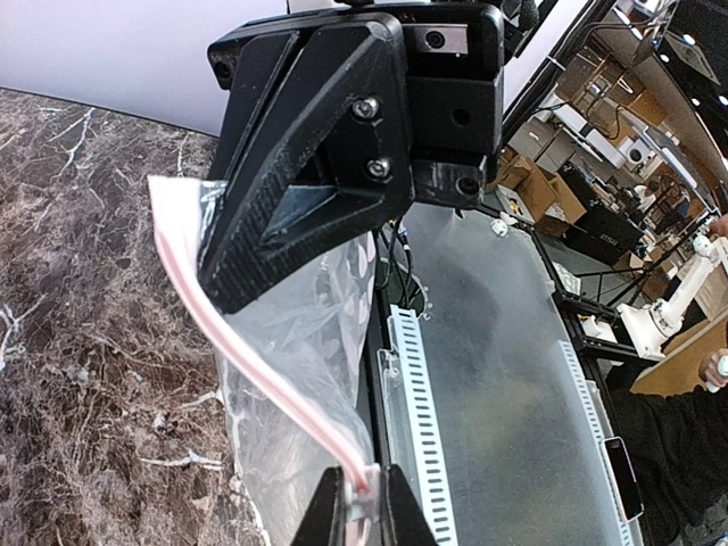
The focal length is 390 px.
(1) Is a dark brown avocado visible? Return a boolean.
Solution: false
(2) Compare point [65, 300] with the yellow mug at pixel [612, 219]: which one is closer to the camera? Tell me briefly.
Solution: I'd need a view that shows the yellow mug, and this one doesn't.
